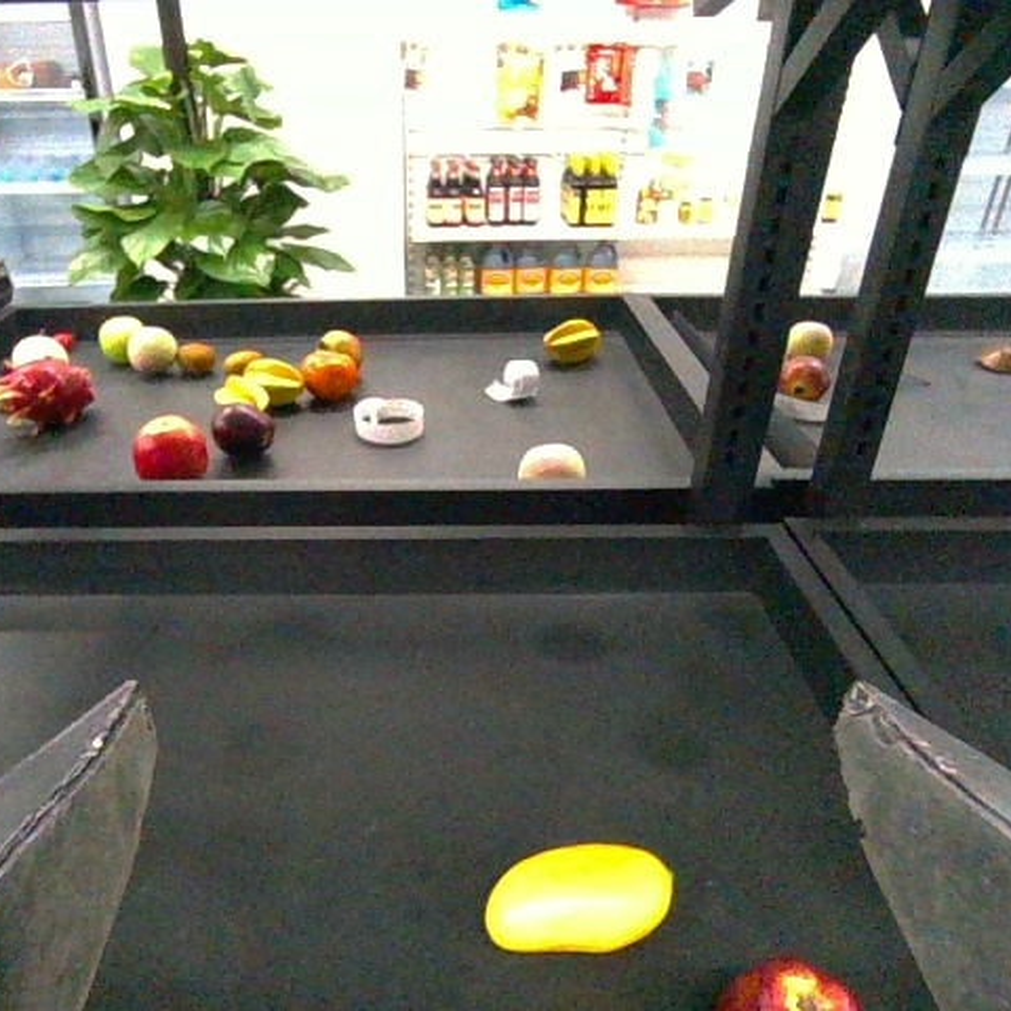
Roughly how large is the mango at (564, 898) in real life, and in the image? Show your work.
Physical span ~ 11.5 cm
Endpoints: (489, 898), (670, 898)
Apparent span = 670 - 489 = 181 px
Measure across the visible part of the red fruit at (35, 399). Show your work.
Physical span ~ 9.9 cm
Endpoints: (27, 365), (43, 429)
Apparent span = sqrt((43 - 27)**2 + (429 - 365)**2) = 66 px
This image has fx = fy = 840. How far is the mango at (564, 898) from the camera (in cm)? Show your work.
Distance = focal length * physical span / apparent span = 840 * 11.5 / 181 = 53.4 cm
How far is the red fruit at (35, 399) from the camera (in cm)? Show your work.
Distance = focal length * physical span / apparent span = 840 * 9.9 / 66 = 126.0 cm
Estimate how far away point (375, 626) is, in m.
0.83
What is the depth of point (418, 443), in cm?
116.8
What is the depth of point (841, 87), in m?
0.65
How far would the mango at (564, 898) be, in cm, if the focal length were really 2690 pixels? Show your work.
Distance = focal length * physical span / apparent span = 2690 * 11.5 / 181 = 170.9 cm
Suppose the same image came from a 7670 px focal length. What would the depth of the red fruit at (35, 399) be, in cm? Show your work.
Distance = focal length * physical span / apparent span = 7670 * 9.9 / 66 = 1150.5 cm
